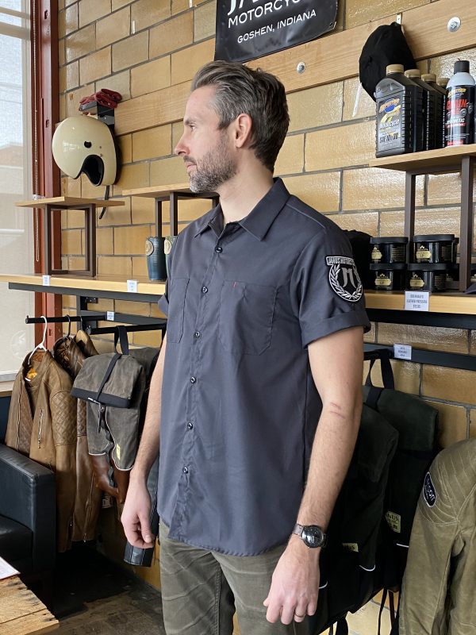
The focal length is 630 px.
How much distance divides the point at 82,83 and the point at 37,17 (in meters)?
0.59

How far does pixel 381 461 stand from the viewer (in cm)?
148

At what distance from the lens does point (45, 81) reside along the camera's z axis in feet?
11.0

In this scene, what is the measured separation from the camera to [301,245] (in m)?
1.27

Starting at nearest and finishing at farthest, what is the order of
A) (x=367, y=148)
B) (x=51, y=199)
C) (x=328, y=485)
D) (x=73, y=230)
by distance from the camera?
(x=328, y=485)
(x=367, y=148)
(x=51, y=199)
(x=73, y=230)

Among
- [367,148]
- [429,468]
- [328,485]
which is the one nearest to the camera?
[328,485]

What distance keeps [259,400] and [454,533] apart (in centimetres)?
51

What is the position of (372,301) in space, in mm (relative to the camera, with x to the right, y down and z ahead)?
(307, -37, 1451)

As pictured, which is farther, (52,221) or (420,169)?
(52,221)

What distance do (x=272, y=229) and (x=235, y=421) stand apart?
40 centimetres

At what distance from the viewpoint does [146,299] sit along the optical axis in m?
2.10

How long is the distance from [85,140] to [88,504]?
154 centimetres

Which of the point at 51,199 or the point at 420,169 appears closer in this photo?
the point at 420,169

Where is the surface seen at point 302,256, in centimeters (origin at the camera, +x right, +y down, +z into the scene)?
(13, -12, 127)

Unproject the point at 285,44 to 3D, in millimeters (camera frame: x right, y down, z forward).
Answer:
(156, -899, 2094)

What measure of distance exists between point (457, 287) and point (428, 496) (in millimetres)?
488

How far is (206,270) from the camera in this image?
55.2 inches

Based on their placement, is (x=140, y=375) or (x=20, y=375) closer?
(x=140, y=375)

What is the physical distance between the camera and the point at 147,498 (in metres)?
1.57

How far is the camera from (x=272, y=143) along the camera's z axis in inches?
55.3

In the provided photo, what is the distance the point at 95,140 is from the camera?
2748 millimetres

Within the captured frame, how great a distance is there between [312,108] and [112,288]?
897mm

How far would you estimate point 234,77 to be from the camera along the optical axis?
54.4 inches
